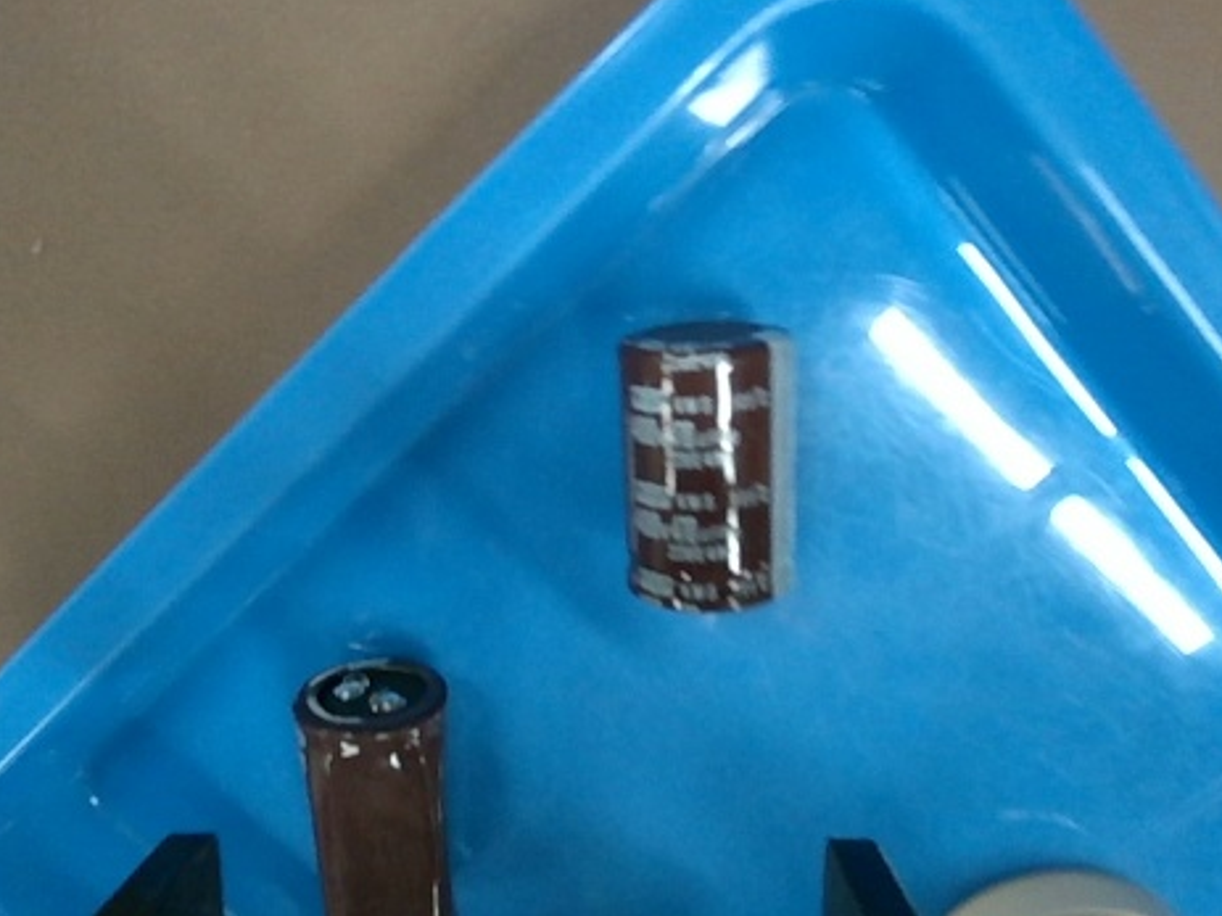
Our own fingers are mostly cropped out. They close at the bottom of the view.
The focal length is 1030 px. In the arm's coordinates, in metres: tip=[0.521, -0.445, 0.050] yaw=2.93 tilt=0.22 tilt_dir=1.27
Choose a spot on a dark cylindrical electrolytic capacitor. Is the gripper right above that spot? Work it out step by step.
Dark cylindrical electrolytic capacitor: pixel (370, 719)
Going straight down, the gripper lands at: (541, 726)
Error right in the picture ~ -0.030 m
Error up in the picture ~ 0.015 m
Picture right, in the arm's axes = (cos(yaw), sin(yaw)) = (cos(2.93), sin(2.93)) = (-0.978, 0.210)
Picture up, in the arm's axes = (-sin(yaw), cos(yaw)) = (-0.210, -0.978)
Move = error right * picture right + error up * picture up = -0.030 * (-0.978, 0.210) + 0.015 * (-0.210, -0.978) = (0.026, -0.021) m
Goal = tip + move = (0.521, -0.445) + (0.026, -0.021) = (0.547, -0.466) m
Length of the move = sqrt(0.026**2 + (-0.021)**2) = 0.033 m
Lined up (within 0.02 m)? 0.033 >= 0.02, so no
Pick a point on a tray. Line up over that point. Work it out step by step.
Tray: pixel (1096, 621)
Going straight down, the gripper lands at: (541, 726)
Error right in the picture ~ 0.113 m
Error up in the picture ~ 0.022 m
Picture right, in the arm's axes = (cos(yaw), sin(yaw)) = (cos(2.93), sin(2.93)) = (-0.978, 0.210)
Picture up, in the arm's axes = (-sin(yaw), cos(yaw)) = (-0.210, -0.978)
Move = error right * picture right + error up * picture up = 0.113 * (-0.978, 0.210) + 0.022 * (-0.210, -0.978) = (-0.115, 0.002) m
Goal = tip + move = (0.521, -0.445) + (-0.115, 0.002) = (0.406, -0.443) m
Length of the move = sqrt((-0.115)**2 + 0.002**2) = 0.115 m
Lined up before the move (within 0.02 m)? 0.115 >= 0.02, so no
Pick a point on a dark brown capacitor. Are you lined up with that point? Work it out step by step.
Dark brown capacitor: pixel (711, 389)
Going straight down, the gripper lands at: (541, 726)
Error right in the picture ~ 0.031 m
Error up in the picture ~ 0.077 m
Picture right, in the arm's axes = (cos(yaw), sin(yaw)) = (cos(2.93), sin(2.93)) = (-0.978, 0.210)
Picture up, in the arm's axes = (-sin(yaw), cos(yaw)) = (-0.210, -0.978)
Move = error right * picture right + error up * picture up = 0.031 * (-0.978, 0.210) + 0.077 * (-0.210, -0.978) = (-0.046, -0.069) m
Goal = tip + move = (0.521, -0.445) + (-0.046, -0.069) = (0.475, -0.514) m
Length of the move = sqrt((-0.046)**2 + (-0.069)**2) = 0.083 m
Lined up (within 0.02 m)? 0.083 >= 0.02, so no
